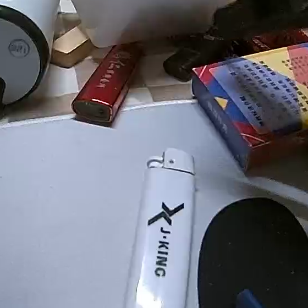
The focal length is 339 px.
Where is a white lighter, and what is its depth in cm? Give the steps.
Location: (159, 255)
Opposite edges: (134, 241), (191, 250)
Apparent size = √((191 - 134)² + (250 - 241)²) = 58 px
Physical size ≈ 2.1 cm
Depth = focal length · physical size / apparent size = 339 · 2.1 / 58 = 12.3 cm
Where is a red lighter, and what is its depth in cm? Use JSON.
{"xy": [107, 84], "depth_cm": 16.7}
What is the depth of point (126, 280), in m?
0.119
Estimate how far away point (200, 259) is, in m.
0.124
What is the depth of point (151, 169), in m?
0.138
